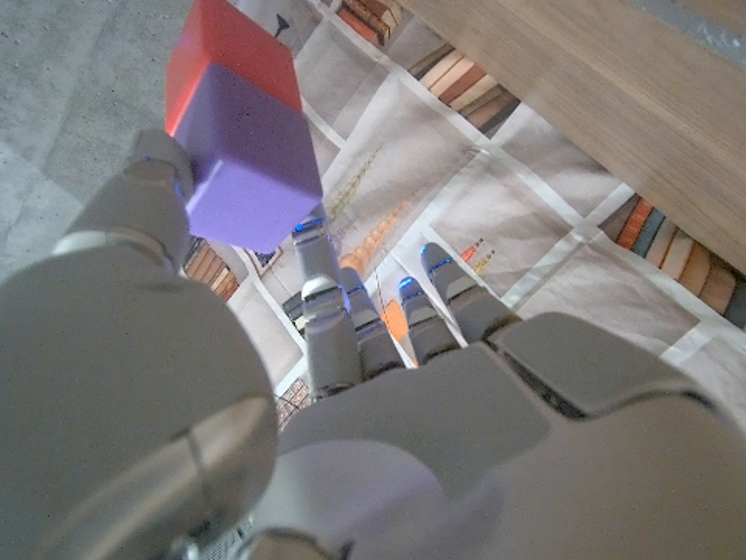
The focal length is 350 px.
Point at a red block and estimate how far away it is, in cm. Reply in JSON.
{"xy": [221, 39], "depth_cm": 13.3}
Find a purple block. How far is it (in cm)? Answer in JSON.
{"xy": [241, 134], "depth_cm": 11.9}
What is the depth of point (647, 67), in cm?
27.2
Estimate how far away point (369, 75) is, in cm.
61.3
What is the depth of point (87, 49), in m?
0.666
